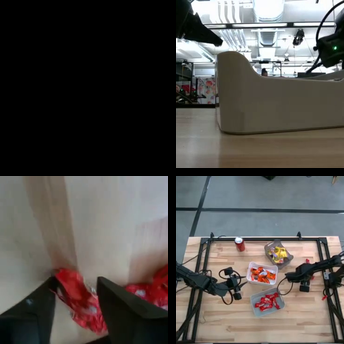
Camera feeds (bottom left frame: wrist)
Gripper-to-red candy wrapper @ (x=78, y=298) alignment offset, please.
0.2 cm to the left; 0.6 cm down

